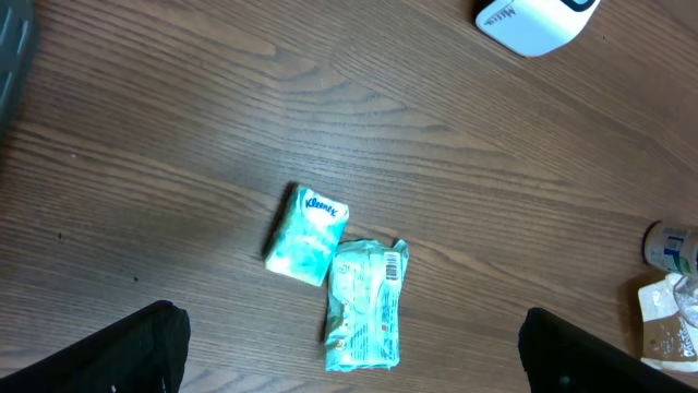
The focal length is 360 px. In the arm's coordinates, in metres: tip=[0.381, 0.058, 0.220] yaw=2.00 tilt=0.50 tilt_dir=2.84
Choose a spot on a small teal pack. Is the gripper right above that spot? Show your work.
Small teal pack: at (313, 223)
Going straight down, the gripper lands at: (258, 211)
Error right in the picture ≈ 0.041 m
Error up in the picture ≈ -0.008 m
Picture right, in the arm's axes = (cos(yaw), sin(yaw)) = (cos(2.00), sin(2.00)) = (-0.416, 0.909)
Picture up, in the arm's axes = (-sin(yaw), cos(yaw)) = (-0.909, -0.416)
Move = error right × picture right + error up × picture up = 0.041 × (-0.416, 0.909) + (-0.008) × (-0.909, -0.416) = (-0.010, 0.041) m
New position = tip + move = (0.381, 0.058) + (-0.010, 0.041) = (0.371, 0.099) m
Length of the move = √((-0.010)² + 0.041²) = 0.042 m
Lined up (within 0.02 m)? 0.042 ≥ 0.02, so no
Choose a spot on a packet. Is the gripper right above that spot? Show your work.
Packet: at (369, 265)
Going straight down, the gripper lands at: (258, 211)
Error right in the picture ≈ 0.094 m
Error up in the picture ≈ -0.050 m
Picture right, in the arm's axes = (cos(yaw), sin(yaw)) = (cos(2.00), sin(2.00)) = (-0.416, 0.909)
Picture up, in the arm's axes = (-sin(yaw), cos(yaw)) = (-0.909, -0.416)
Move = error right × picture right + error up × picture up = 0.094 × (-0.416, 0.909) + (-0.050) × (-0.909, -0.416) = (0.006, 0.106) m
New position = tip + move = (0.381, 0.058) + (0.006, 0.106) = (0.387, 0.164) m
Length of the move = √(0.006² + 0.106²) = 0.106 m
Lined up (within 0.02 m)? 0.106 ≥ 0.02, so no
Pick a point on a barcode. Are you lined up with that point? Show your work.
Barcode: at (390, 257)
Going straight down, the gripper lands at: (258, 211)
Error right in the picture ≈ 0.117 m
Error up in the picture ≈ -0.044 m
Picture right, in the arm's axes = (cos(yaw), sin(yaw)) = (cos(2.00), sin(2.00)) = (-0.416, 0.909)
Picture up, in the arm's axes = (-sin(yaw), cos(yaw)) = (-0.909, -0.416)
Move = error right × picture right + error up × picture up = 0.117 × (-0.416, 0.909) + (-0.044) × (-0.909, -0.416) = (-0.009, 0.125) m
New position = tip + move = (0.381, 0.058) + (-0.009, 0.125) = (0.372, 0.183) m
Length of the move = √((-0.009)² + 0.125²) = 0.125 m
Lined up (within 0.02 m)? 0.125 ≥ 0.02, so no
